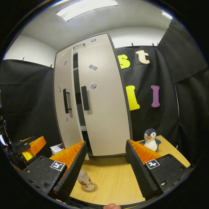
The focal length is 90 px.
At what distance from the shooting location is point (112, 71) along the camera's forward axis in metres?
0.438

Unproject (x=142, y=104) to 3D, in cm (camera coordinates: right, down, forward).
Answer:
(42.4, -0.1, 91.4)

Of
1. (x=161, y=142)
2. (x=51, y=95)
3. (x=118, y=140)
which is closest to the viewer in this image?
(x=118, y=140)

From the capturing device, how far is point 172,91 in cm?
84.2

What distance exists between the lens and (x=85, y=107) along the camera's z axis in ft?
1.417

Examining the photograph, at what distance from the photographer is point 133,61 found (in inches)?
37.31

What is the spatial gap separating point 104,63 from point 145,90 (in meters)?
0.667

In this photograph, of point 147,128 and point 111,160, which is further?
point 147,128

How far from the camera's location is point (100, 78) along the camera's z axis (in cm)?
43.6

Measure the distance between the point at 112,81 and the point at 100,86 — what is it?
0.067m

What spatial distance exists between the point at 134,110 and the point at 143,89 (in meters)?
0.297

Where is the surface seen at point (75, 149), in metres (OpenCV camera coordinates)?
(-0.045, 0.076, 0.112)

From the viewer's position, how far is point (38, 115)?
69.4cm

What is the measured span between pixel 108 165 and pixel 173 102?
1.058 metres

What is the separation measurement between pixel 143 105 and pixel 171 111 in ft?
1.365

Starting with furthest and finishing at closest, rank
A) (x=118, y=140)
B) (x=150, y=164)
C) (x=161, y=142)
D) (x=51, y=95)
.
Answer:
(x=51, y=95), (x=161, y=142), (x=118, y=140), (x=150, y=164)

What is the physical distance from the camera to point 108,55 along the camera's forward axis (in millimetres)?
449

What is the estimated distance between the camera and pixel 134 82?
3.075ft

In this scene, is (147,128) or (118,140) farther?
(147,128)

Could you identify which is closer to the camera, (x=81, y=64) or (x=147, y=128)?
(x=81, y=64)

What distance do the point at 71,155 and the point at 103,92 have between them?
0.367 meters

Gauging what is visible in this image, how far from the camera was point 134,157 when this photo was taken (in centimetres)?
9.0

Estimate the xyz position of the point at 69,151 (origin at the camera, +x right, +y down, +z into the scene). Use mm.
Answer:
(-51, 76, 101)
